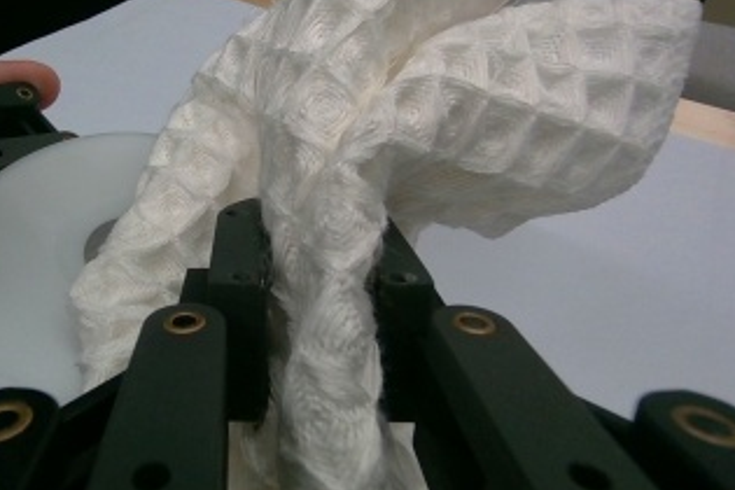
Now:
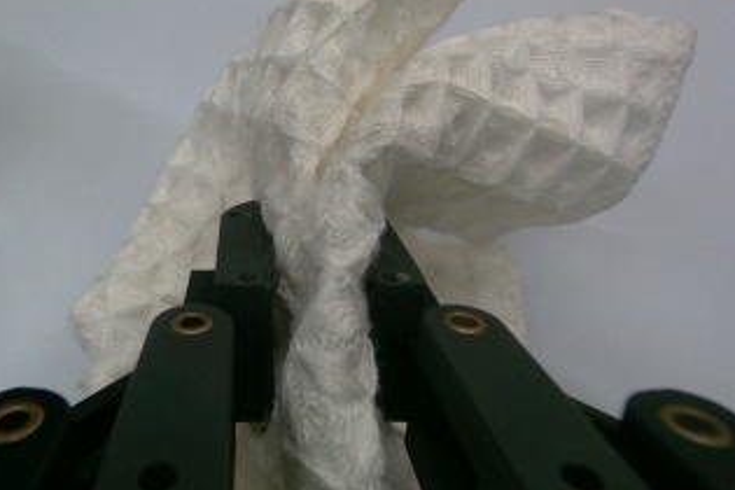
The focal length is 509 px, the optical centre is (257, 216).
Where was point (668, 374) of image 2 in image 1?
out of view
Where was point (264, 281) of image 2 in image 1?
on the gripper
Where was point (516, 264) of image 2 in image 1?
hidden
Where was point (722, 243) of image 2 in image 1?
out of view
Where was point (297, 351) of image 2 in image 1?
moved
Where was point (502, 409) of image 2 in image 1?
on the gripper
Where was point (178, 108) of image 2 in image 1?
hidden
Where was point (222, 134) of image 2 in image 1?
moved
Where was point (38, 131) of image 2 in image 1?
hidden
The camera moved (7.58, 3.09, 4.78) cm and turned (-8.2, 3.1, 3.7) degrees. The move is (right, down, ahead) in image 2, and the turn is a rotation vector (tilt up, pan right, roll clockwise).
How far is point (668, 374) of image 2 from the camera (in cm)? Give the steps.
Same point in image 1: out of view, so can't triangulate
Estimated depth: about 15.2 cm
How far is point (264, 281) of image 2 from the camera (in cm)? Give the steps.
Same point in image 1: it moves with the camera, so can't triangulate
Estimated depth: about 7.8 cm
